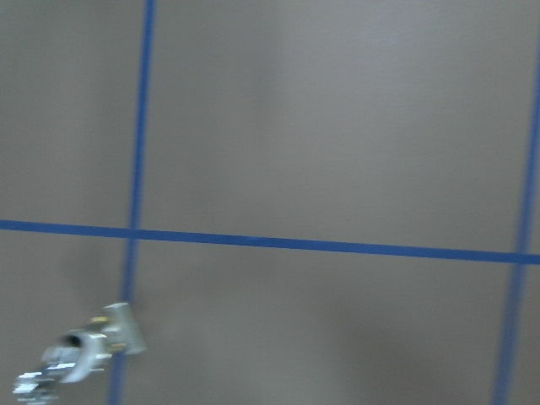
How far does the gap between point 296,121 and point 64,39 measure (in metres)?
0.256

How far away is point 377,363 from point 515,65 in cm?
32.7

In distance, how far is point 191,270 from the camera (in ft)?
1.312

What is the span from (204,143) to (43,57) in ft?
0.630

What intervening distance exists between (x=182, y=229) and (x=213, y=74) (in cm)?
16.1

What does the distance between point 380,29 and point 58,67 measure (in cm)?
33.1

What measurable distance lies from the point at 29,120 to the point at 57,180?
70 millimetres

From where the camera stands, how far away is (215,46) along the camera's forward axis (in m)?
0.396

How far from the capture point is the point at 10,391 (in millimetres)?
410

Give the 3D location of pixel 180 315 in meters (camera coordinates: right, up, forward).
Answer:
(-0.092, -0.118, 0.401)

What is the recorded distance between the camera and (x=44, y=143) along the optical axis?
405 millimetres

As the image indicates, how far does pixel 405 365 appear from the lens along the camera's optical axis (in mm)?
392

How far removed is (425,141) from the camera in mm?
388

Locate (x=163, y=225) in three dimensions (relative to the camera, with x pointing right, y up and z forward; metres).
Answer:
(-0.110, -0.025, 0.401)

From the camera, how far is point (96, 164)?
403 millimetres

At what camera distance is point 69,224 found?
15.94 inches

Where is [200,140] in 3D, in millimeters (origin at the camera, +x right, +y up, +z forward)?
(-71, 62, 398)

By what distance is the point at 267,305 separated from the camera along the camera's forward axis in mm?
397
